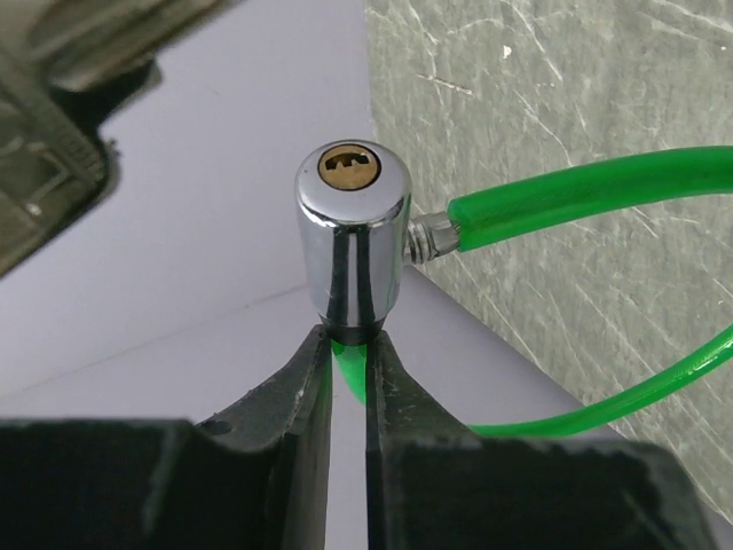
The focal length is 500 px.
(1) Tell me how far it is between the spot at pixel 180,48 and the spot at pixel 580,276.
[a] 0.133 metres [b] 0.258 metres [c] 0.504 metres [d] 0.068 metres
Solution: c
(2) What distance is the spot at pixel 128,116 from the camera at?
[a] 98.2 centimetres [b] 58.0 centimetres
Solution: b
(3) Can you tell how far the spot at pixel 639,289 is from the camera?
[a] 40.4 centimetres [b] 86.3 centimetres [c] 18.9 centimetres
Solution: a
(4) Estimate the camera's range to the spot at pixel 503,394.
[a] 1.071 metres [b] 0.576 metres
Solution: b
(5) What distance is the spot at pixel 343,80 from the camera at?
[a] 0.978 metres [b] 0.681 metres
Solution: b
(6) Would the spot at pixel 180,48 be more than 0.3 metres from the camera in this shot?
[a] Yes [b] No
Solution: a
